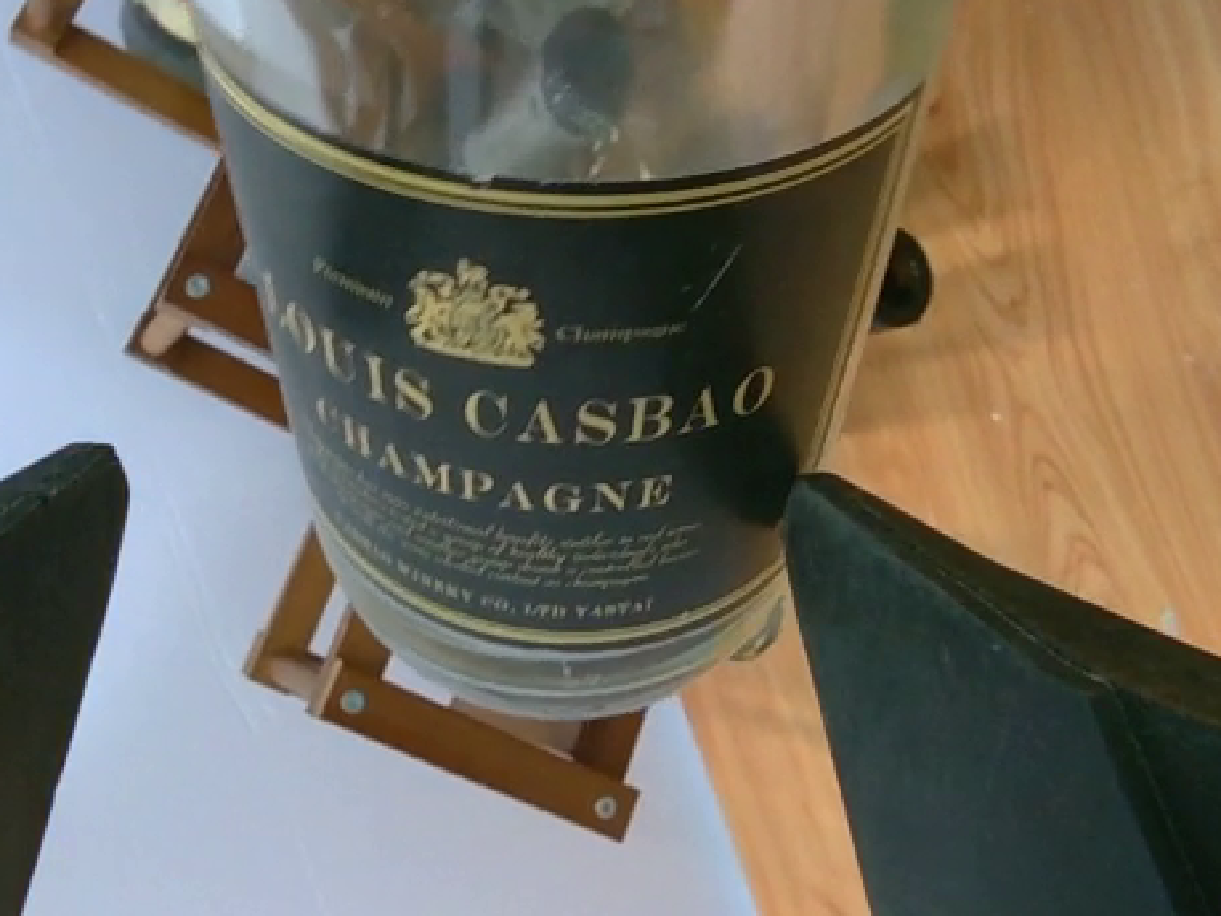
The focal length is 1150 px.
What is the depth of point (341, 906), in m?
0.625
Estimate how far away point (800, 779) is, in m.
0.597
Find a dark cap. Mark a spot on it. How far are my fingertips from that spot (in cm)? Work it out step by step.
Where the fingertips would meet: pixel (452, 481), depth ≈ 14.9 cm
Dark cap: pixel (590, 49), depth ≈ 9.8 cm
Forward = object depth - fingertip depth = 9.8 - 14.9 = -5.1 cm
Right of the fingertips ≈ 1.2 cm
Down from the fingertips ≈ -4.3 cm
Straight-line distance = sqrt(forward^2 + right^2 + down^2) = sqrt((-5.1)^2 + 1.2^2 + (-4.3)^2) = 6.8 cm
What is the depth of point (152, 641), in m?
0.607
